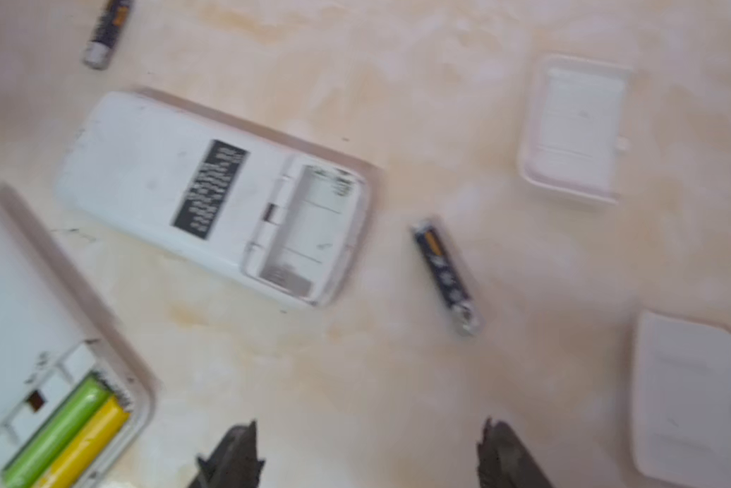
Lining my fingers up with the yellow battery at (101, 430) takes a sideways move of 0.094 metres left.
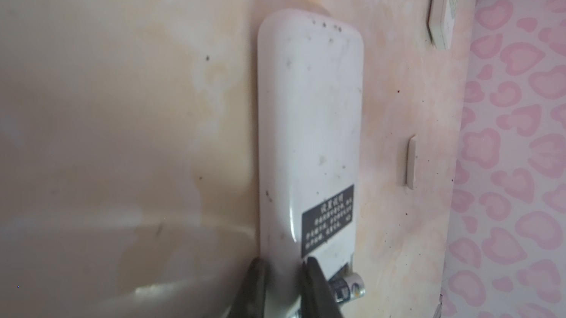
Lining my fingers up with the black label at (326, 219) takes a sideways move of 0.018 metres right.
